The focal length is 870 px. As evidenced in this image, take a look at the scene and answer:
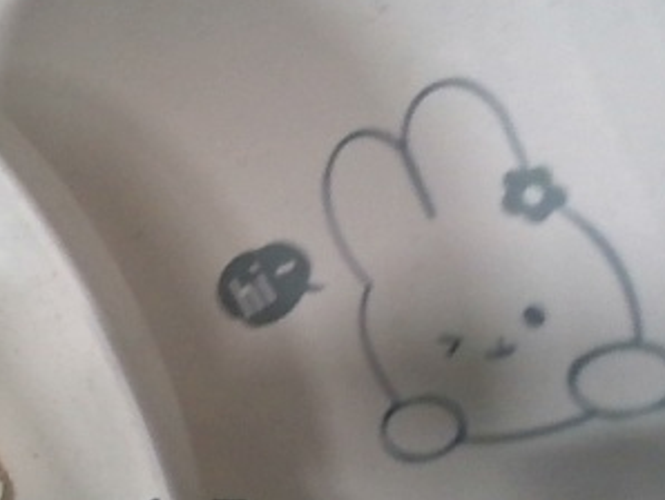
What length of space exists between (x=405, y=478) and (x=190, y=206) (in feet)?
0.245

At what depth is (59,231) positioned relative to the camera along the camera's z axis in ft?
0.396

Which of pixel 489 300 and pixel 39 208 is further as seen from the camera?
pixel 489 300

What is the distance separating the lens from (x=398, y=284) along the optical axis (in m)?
0.168

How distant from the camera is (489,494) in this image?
0.165 m

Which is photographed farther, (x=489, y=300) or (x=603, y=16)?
(x=489, y=300)

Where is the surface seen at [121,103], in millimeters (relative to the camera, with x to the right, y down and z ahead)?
(-49, -34, 198)

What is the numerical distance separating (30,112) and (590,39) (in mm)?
142

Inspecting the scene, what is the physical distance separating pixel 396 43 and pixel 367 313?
5.2cm

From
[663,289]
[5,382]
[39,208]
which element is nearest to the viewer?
[39,208]

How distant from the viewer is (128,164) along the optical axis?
0.201m

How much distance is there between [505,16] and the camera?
0.476 feet

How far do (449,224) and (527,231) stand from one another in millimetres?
14

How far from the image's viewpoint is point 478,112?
151 mm

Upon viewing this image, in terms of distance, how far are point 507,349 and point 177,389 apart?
87 millimetres

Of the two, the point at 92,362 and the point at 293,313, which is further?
the point at 293,313

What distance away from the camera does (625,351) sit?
0.477ft

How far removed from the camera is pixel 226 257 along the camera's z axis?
0.625 feet

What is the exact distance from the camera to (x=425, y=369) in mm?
168

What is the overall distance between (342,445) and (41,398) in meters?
0.063

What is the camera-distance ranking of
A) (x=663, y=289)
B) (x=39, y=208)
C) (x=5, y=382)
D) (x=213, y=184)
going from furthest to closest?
(x=213, y=184) > (x=5, y=382) > (x=663, y=289) > (x=39, y=208)

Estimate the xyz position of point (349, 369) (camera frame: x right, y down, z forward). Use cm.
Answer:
(0.3, 2.4, 17.8)

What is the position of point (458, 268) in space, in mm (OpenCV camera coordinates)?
(22, 3, 160)
